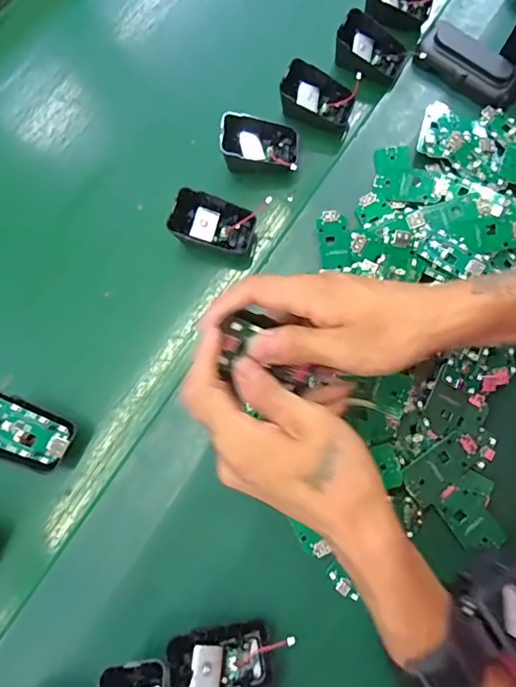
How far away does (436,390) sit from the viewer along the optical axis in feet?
1.24

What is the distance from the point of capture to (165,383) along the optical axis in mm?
427

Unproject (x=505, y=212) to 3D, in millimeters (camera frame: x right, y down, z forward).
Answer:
(231, -123, 411)

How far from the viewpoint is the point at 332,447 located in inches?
10.55

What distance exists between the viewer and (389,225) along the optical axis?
40.5 centimetres

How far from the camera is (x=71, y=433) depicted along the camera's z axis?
0.41 m

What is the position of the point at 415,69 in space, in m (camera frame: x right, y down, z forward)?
(0.164, -0.282, 0.457)

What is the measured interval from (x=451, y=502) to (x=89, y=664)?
28.7cm

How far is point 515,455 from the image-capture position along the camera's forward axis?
38.8 centimetres

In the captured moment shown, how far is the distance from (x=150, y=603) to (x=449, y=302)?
330 mm

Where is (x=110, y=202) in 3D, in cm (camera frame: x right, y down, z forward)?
(-18.7, -19.9, 68.4)

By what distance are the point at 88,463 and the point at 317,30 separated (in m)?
0.54

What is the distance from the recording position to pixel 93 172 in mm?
653

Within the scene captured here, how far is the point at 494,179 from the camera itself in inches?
16.07

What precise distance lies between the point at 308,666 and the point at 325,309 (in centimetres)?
26.5

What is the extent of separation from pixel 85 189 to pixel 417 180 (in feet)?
1.45

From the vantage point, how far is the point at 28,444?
406 millimetres
